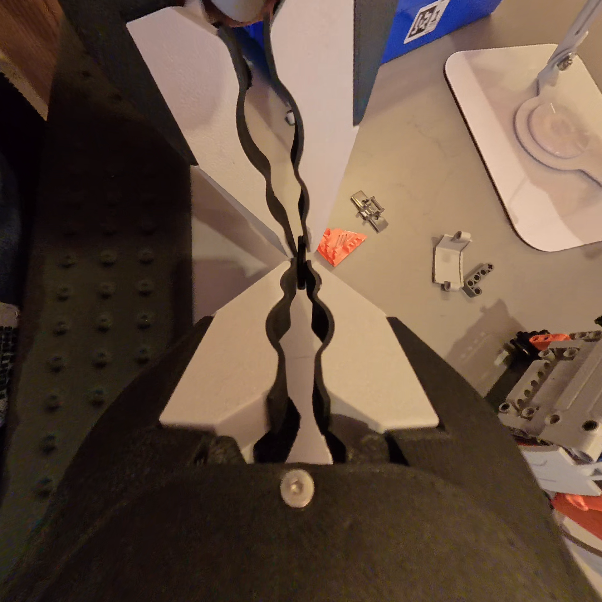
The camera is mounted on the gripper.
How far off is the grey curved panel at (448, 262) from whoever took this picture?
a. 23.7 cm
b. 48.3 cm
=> a
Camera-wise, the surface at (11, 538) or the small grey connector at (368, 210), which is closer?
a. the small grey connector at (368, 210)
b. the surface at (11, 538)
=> b
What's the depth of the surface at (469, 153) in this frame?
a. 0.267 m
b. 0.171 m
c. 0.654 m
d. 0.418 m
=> a
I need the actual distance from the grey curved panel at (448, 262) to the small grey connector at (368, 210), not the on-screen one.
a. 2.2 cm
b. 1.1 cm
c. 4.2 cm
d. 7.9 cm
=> d
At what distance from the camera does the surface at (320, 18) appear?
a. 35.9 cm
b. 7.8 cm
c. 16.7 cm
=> b
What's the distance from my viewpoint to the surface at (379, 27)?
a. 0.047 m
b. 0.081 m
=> b
